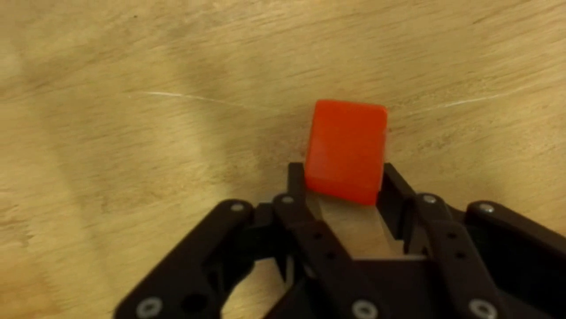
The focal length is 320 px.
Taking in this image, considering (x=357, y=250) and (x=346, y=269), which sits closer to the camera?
(x=346, y=269)

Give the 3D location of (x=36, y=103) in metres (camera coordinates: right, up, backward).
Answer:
(-0.130, 0.030, -0.169)

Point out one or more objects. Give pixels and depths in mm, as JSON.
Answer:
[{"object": "red block", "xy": [347, 141], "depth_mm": 139}]

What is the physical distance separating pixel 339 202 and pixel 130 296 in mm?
119

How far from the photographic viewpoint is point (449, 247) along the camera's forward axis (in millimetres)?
92

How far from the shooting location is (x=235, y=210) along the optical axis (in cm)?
11.5

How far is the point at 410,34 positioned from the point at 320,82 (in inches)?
1.90

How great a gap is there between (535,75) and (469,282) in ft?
0.441

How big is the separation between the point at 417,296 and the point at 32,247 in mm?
208

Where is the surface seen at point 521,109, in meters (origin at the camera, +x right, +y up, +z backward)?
(0.118, 0.026, -0.163)

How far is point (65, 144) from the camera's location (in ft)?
0.569

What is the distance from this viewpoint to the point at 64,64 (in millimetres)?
164

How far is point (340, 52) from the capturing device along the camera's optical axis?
159 mm

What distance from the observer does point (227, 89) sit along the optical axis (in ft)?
0.541

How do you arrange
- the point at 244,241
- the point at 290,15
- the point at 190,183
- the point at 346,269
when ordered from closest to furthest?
the point at 346,269 → the point at 244,241 → the point at 290,15 → the point at 190,183

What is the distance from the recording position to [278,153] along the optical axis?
0.563ft

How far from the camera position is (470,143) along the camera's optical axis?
16.7 centimetres

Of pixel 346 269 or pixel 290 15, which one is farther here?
pixel 290 15
